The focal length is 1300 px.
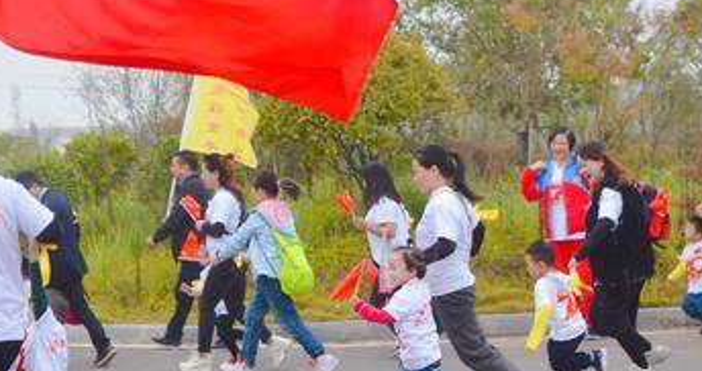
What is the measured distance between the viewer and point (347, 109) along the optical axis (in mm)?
6803

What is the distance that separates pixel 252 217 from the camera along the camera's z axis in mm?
10222

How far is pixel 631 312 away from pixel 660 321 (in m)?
3.38

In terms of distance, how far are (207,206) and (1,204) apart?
6436 mm

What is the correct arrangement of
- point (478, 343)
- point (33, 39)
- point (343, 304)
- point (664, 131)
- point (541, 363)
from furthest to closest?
point (664, 131)
point (343, 304)
point (541, 363)
point (478, 343)
point (33, 39)

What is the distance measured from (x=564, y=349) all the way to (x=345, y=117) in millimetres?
3182

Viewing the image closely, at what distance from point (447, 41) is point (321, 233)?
73.1 feet

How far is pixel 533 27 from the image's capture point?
2917 centimetres

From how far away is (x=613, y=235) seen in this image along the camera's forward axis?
992cm

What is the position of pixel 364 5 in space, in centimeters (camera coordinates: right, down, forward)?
(7, -100, 720)

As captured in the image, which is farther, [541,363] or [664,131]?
[664,131]

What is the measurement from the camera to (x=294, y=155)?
19.5m

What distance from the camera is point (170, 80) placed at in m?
32.2

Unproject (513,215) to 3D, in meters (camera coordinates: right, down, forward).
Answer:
(2.05, 0.38, 16.90)

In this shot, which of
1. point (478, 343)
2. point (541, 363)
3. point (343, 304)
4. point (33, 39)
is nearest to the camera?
point (33, 39)

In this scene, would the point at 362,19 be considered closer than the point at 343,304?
Yes

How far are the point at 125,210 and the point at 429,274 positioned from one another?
11559 mm

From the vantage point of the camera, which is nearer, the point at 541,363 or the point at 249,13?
the point at 249,13

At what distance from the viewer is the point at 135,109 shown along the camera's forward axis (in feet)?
108

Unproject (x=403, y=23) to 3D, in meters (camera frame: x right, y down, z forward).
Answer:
(1.55, -4.93, 39.73)

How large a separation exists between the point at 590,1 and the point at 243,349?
3233 cm

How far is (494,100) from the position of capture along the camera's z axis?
27.5m

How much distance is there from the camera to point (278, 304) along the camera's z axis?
405 inches
